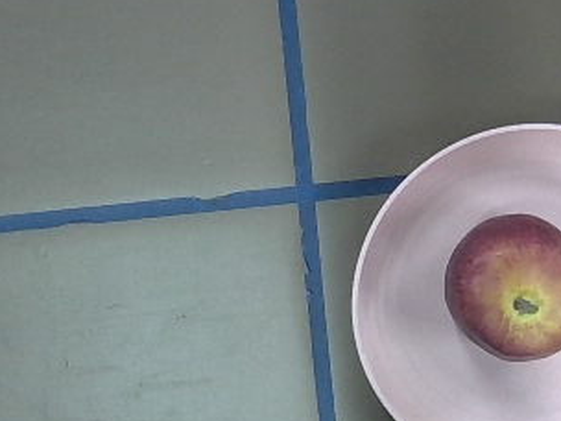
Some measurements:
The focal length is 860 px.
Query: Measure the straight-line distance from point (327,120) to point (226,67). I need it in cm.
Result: 6.5
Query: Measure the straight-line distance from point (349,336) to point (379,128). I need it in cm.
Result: 12.2
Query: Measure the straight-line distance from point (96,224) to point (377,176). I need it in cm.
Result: 16.5
